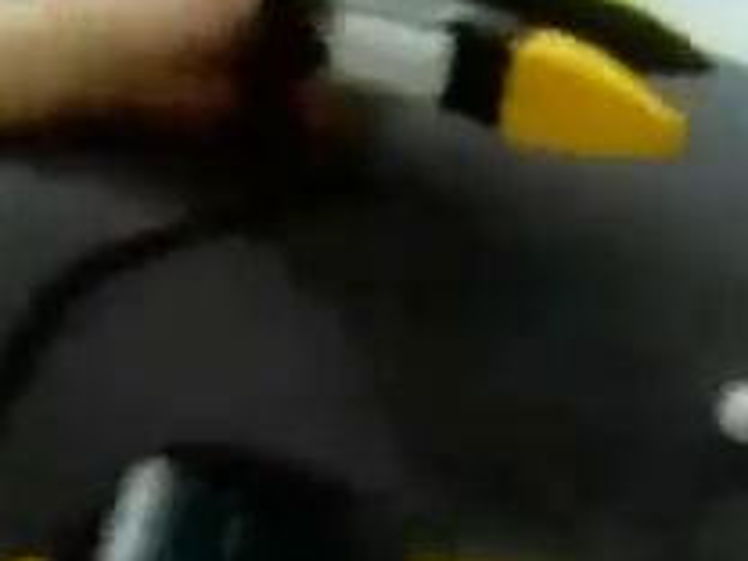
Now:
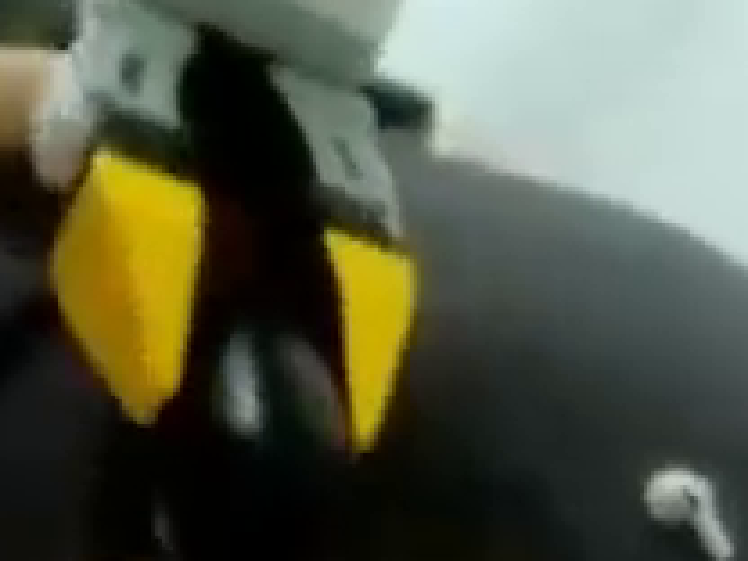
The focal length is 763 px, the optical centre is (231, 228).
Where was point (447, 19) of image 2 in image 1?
out of view
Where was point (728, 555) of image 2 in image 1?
out of view
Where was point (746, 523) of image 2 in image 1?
out of view
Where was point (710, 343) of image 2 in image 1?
out of view
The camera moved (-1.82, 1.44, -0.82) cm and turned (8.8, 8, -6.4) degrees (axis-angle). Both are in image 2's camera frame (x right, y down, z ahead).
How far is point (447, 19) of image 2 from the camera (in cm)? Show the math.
Same point in image 1: out of view, so can't triangulate
Estimated depth: about 139.9 cm
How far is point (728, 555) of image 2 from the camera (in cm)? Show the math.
Same point in image 1: out of view, so can't triangulate
Estimated depth: about 15.9 cm
